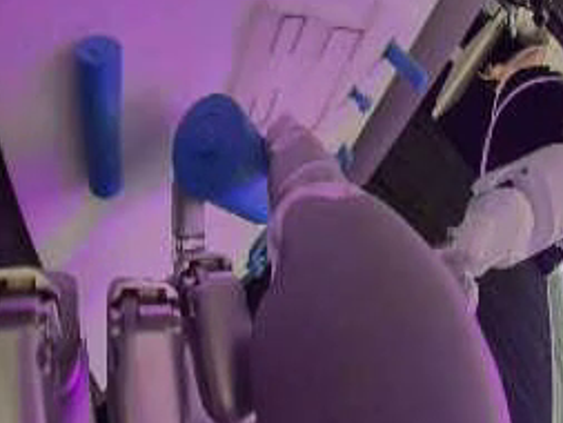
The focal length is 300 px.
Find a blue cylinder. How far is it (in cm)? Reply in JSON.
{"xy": [99, 61], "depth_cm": 7.1}
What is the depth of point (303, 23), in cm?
12.9
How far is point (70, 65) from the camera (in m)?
0.078
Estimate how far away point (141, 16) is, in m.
0.086
